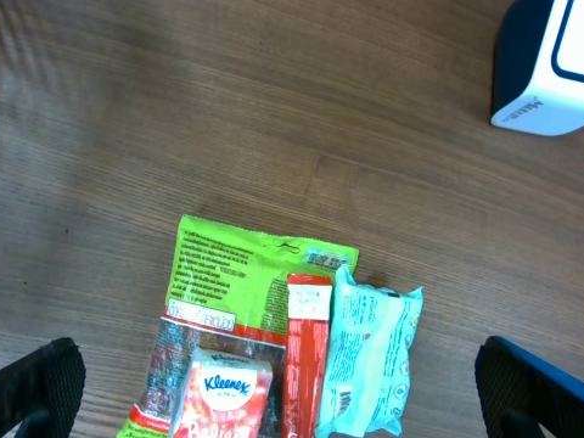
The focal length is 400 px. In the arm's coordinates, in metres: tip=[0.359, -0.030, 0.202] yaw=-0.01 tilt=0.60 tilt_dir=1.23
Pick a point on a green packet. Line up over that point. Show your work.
Green packet: pixel (234, 262)
Going straight down, the gripper lands at: (222, 295)
Error right in the picture: about 0.009 m
Error up in the picture: about 0.024 m
Picture right, in the arm's axes = (cos(yaw), sin(yaw)) = (cos(-0.01), sin(-0.01)) = (1.000, -0.010)
Picture up, in the arm's axes = (-sin(yaw), cos(yaw)) = (0.010, 1.000)
Move = error right * picture right + error up * picture up = 0.009 * (1.000, -0.010) + 0.024 * (0.010, 1.000) = (0.009, 0.024) m
Target = tip + move = (0.359, -0.030) + (0.009, 0.024) = (0.368, -0.006) m
Length of the move = sqrt(0.009^2 + 0.024^2) = 0.026 m
Already lined up (within 0.02 m)? 0.026 >= 0.02, so no
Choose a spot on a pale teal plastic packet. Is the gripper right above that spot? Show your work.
Pale teal plastic packet: pixel (376, 314)
Going straight down, the gripper lands at: (222, 295)
Error right in the picture: about 0.111 m
Error up in the picture: about -0.014 m
Picture right, in the arm's axes = (cos(yaw), sin(yaw)) = (cos(-0.01), sin(-0.01)) = (1.000, -0.010)
Picture up, in the arm's axes = (-sin(yaw), cos(yaw)) = (0.010, 1.000)
Move = error right * picture right + error up * picture up = 0.111 * (1.000, -0.010) + (-0.014) * (0.010, 1.000) = (0.111, -0.015) m
Target = tip + move = (0.359, -0.030) + (0.111, -0.015) = (0.470, -0.045) m
Length of the move = sqrt(0.111^2 + (-0.015)^2) = 0.112 m
Lined up (within 0.02 m)? 0.112 >= 0.02, so no
